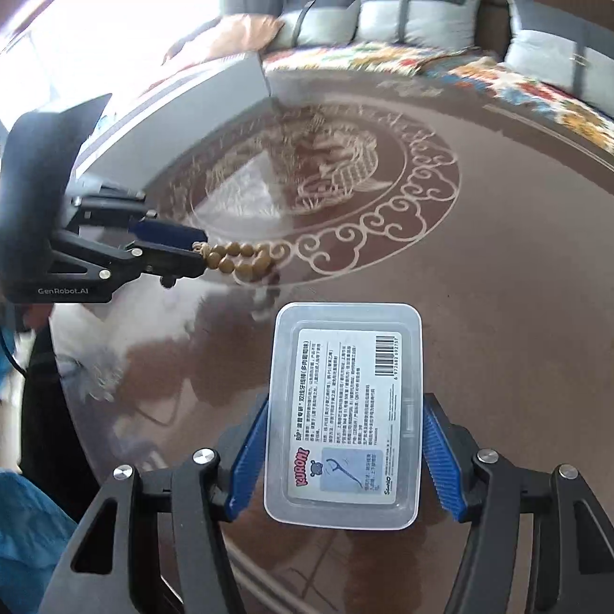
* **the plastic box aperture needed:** 6 centimetres.
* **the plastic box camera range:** 10 centimetres.
